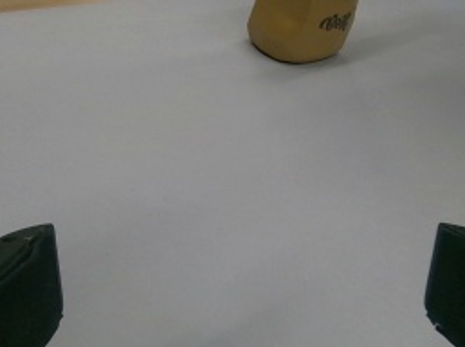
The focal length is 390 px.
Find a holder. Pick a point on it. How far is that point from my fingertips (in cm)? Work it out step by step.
Where the fingertips would meet: at (235, 241), depth ~ 11.4 cm
Holder: at (301, 29), depth ~ 29.2 cm
Forward = object depth - fingertip depth = 29.2 - 11.4 = 17.8 cm
Right of the fingertips ~ 6.5 cm
Down from the fingertips ~ -14.7 cm
Total distance = sqrt(forward**2 + right**2 + down**2) = sqrt(17.8**2 + 6.5**2 + (-14.7)**2) = 24.0 cm
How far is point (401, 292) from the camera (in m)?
0.167
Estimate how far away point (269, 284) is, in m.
0.162
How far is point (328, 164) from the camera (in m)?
0.225
